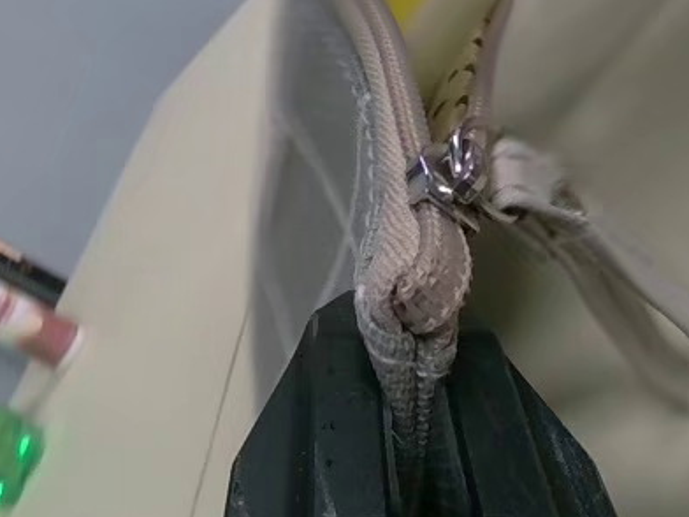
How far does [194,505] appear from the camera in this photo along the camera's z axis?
0.244 metres

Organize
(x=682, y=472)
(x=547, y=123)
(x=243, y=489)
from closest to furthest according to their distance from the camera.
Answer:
1. (x=243, y=489)
2. (x=682, y=472)
3. (x=547, y=123)

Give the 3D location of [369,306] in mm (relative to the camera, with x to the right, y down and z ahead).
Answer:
(3, 5, 72)

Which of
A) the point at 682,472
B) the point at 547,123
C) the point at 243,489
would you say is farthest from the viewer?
the point at 547,123

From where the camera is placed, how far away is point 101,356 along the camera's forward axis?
0.441 m

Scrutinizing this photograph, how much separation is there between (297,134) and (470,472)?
0.101 metres

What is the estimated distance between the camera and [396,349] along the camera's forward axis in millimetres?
71

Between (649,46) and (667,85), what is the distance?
19 mm

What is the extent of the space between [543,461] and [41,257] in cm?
89.9

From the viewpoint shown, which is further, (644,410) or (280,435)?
(644,410)

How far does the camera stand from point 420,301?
71mm

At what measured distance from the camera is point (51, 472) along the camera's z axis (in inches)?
15.36

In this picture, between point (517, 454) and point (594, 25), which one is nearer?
point (517, 454)

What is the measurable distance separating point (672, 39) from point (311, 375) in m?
0.145

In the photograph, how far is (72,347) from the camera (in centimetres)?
49.6

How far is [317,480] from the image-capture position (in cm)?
6.3

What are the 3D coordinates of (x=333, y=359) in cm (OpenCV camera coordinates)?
(-0.1, 1.1, 7.3)

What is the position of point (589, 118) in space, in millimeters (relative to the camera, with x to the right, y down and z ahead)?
(63, -36, 179)

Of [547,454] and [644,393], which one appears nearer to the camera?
[547,454]

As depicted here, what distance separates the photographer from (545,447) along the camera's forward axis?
6.8cm

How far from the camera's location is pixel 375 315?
0.071 meters

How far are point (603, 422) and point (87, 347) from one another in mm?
427
